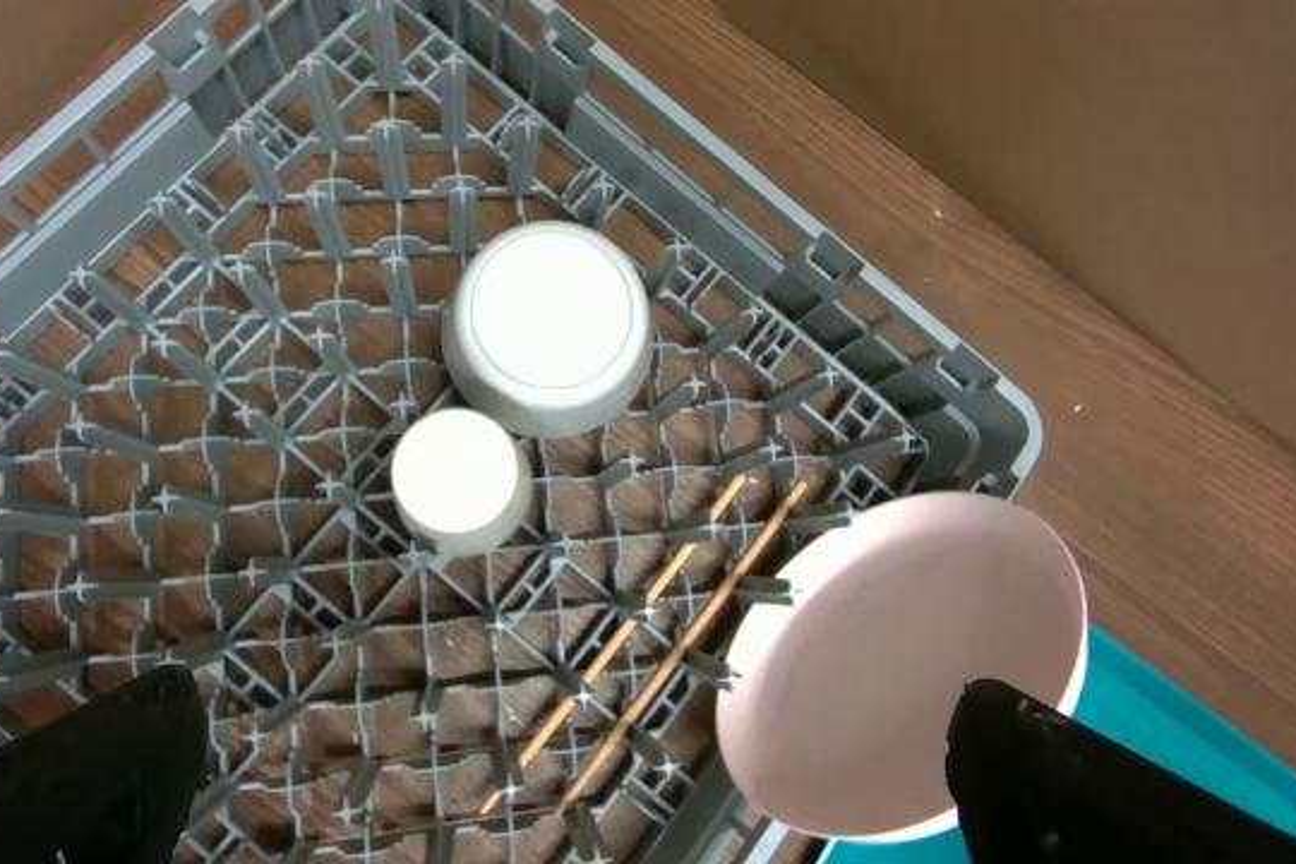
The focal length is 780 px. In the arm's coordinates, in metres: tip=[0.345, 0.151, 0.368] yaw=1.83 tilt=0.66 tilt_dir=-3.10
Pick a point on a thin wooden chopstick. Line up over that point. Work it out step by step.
Thin wooden chopstick: pixel (735, 488)
Spot straight below the gripper: (473, 609)
Gap right in the image ≈ 0.154 m
Gap up in the image ≈ 0.073 m
Image right, in the arm's axes = (cos(yaw), sin(yaw)) = (cos(1.83), sin(1.83)) = (-0.256, 0.967)
Image up, in the arm's axes = (-sin(yaw), cos(yaw)) = (-0.967, -0.256)
Move = gap right * image right + gap up * image up = 0.154 * (-0.256, 0.967) + 0.073 * (-0.967, -0.256) = (-0.110, 0.130) m
Goal = tip + move = (0.345, 0.151) + (-0.110, 0.130) = (0.235, 0.281) m
Distance to move = sqrt((-0.110)^2 + 0.130^2) = 0.170 m
Lined up to begin with (within 0.02 m)? 0.170 >= 0.02, so no
